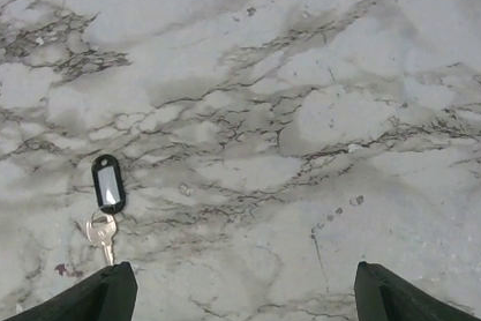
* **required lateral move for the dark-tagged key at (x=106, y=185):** left
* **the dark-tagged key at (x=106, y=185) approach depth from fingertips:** 16.0 cm
